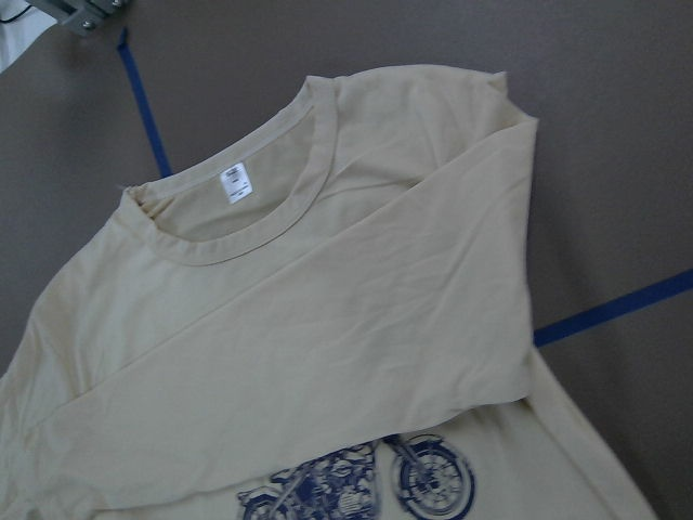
How far back from the lens is pixel 274,200, in inches? 14 inches
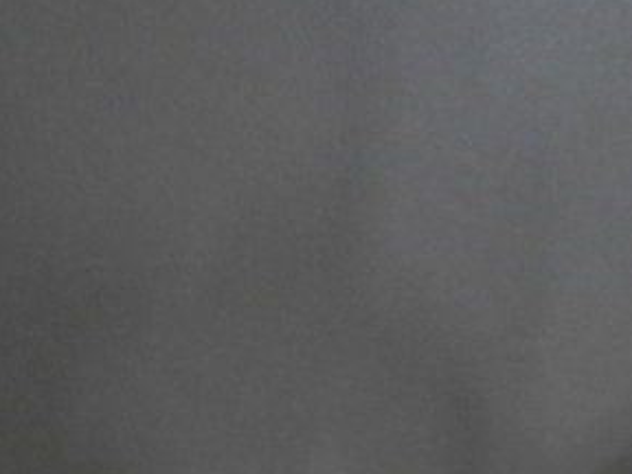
How far back from the lens is pixel 328,246, in inches? 7 inches
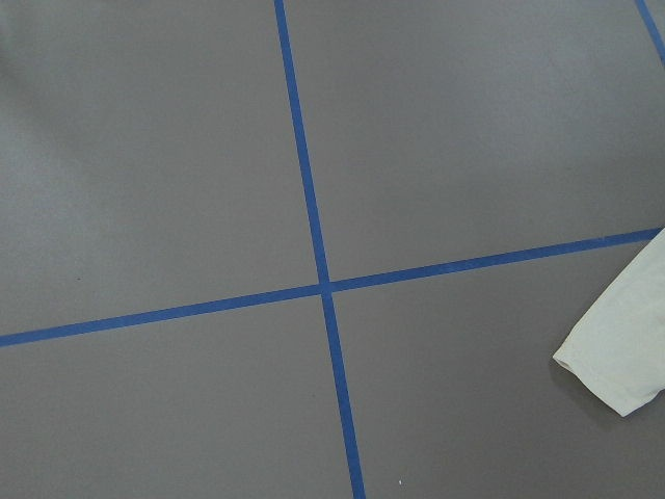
How far back from the lens is pixel 45,114, in inches? 20 inches
